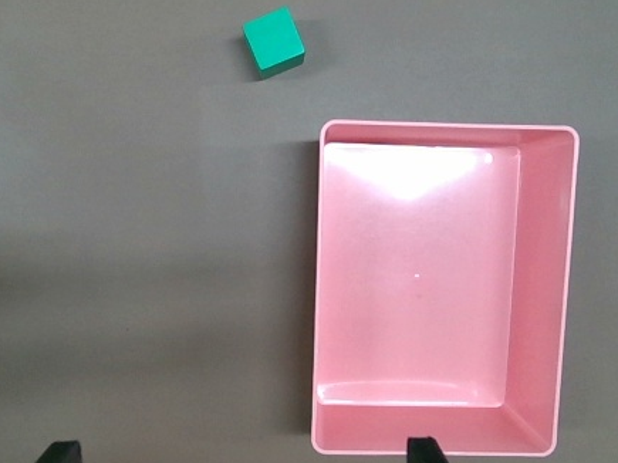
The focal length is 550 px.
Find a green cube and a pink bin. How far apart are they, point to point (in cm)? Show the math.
Green cube: pixel (273, 39), depth ~ 55.4 cm
Pink bin: pixel (443, 244), depth ~ 61.8 cm
Gap in the image plane ~ 28.2 cm
Depth gap = 61.8 - 55.4 = 6.4 cm
Total distance = sqrt(gap in the image plane**2 + depth gap**2) = sqrt(28.2**2 + 6.4**2) = 28.9 cm
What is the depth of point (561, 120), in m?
0.604
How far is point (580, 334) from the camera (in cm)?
62.9
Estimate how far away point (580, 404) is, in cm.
63.8
